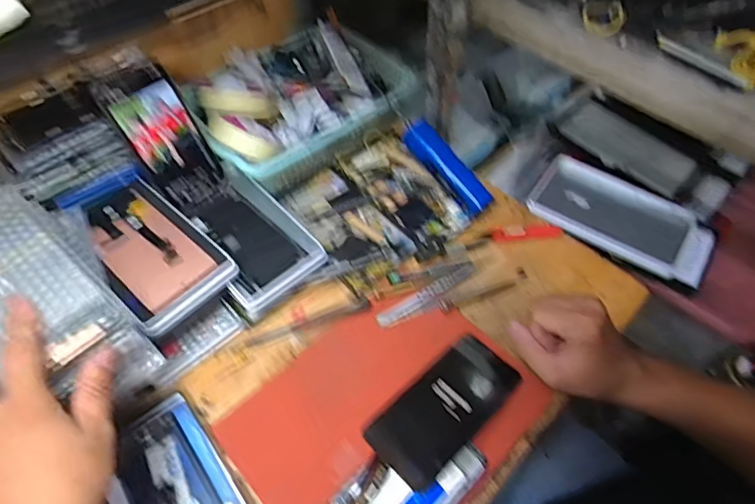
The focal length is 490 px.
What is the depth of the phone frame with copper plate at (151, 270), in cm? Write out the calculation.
Opposite edges: (129, 185), (228, 285)
Physical size ≈ 14.2 cm
Size in the image = √((228 - 129)² + (285 - 185)²) = 141 px
Depth = focal length · physical size / size in the image = 490 · 14.2 / 141 = 49.3 cm
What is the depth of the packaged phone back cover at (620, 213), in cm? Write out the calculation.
Opposite edges: (538, 180), (710, 259)
Physical size ≈ 23.6 cm
Size in the image = √((710 - 538)² + (259 - 180)²) = 189 px
Depth = focal length · physical size / size in the image = 490 · 23.6 / 189 = 61.2 cm
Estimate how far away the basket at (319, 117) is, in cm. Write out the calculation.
Opposite edges: (219, 156), (392, 53)
Physical size ≈ 27.1 cm
Size in the image = √((392 - 219)² + (156 - 53)²) = 201 px
Depth = focal length · physical size / size in the image = 490 · 27.1 / 201 = 66.1 cm
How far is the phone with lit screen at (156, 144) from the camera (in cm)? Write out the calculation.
Opposite edges: (119, 69), (204, 202)
Physical size ≈ 17.3 cm
Size in the image = √((204 - 119)² + (202 - 69)²) = 158 px
Depth = focal length · physical size / size in the image = 490 · 17.3 / 158 = 53.7 cm
